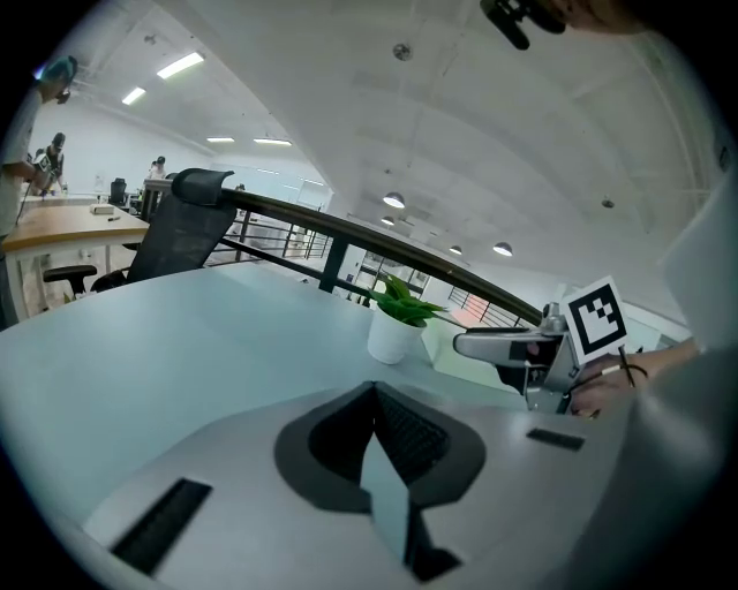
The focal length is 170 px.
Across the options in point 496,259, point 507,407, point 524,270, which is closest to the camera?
point 507,407

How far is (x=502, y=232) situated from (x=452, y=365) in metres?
6.217

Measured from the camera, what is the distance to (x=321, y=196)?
14.576ft

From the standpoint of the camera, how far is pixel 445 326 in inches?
20.99

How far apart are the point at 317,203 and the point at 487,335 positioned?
17.540 ft

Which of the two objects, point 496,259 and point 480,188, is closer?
point 480,188

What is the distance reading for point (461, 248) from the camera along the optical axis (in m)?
6.007

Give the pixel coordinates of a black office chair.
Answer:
[178,229]

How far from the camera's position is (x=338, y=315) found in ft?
1.498

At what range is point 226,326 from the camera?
240 millimetres

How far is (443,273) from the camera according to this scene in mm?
627

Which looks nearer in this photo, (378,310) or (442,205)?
(378,310)

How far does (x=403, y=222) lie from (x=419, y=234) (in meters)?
0.758

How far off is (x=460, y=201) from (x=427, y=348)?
517.8 cm

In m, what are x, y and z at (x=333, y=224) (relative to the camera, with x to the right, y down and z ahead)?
(-0.125, -0.266, 0.591)

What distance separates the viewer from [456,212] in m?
4.715

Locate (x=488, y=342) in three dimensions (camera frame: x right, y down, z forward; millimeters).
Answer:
(125, 47, 157)

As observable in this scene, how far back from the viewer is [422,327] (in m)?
0.302
